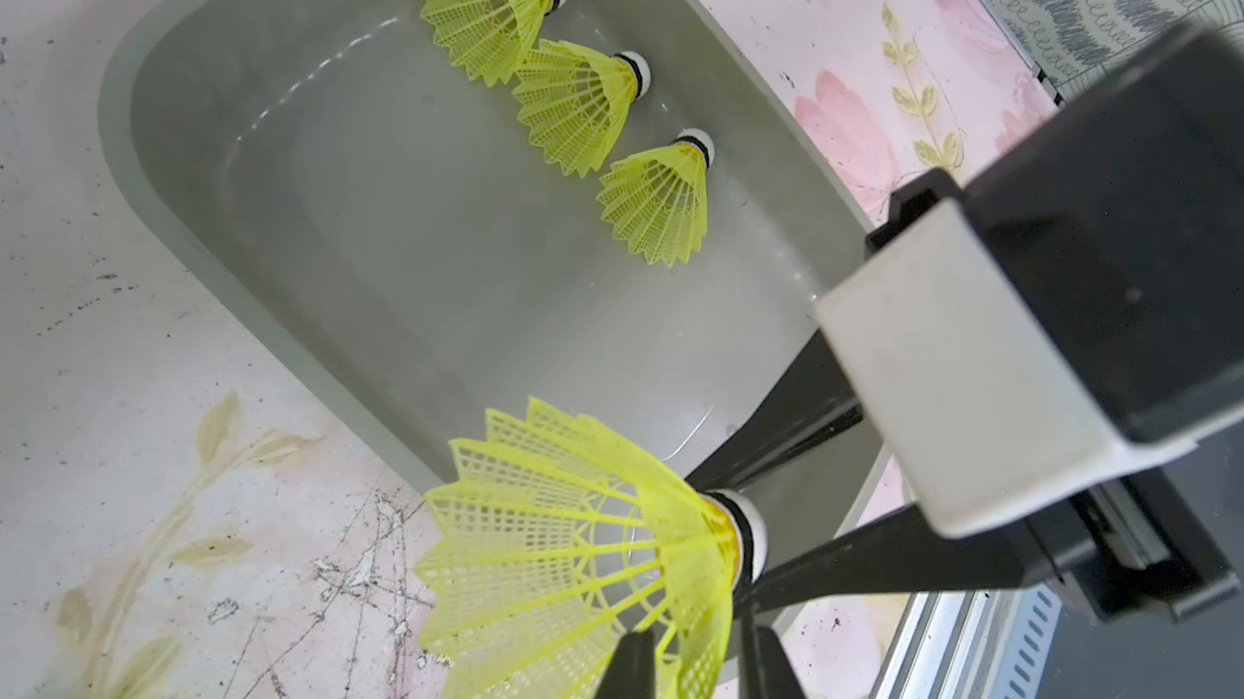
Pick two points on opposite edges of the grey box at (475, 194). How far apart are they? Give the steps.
True size ≈ 25.6 cm
Edge pixels: (280, 358), (700, 6)
Size in the image = √((700 − 280)² + (358 − 6)²) = 548 px
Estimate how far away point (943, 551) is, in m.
0.125
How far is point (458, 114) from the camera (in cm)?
30.9
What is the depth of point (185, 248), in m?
0.201
